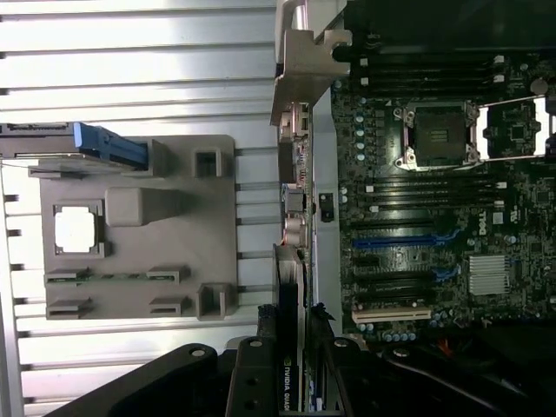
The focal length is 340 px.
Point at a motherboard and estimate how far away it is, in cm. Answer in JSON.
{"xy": [446, 164], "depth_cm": 38.2}
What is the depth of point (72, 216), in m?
0.371
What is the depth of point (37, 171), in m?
0.339
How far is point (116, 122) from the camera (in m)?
0.390
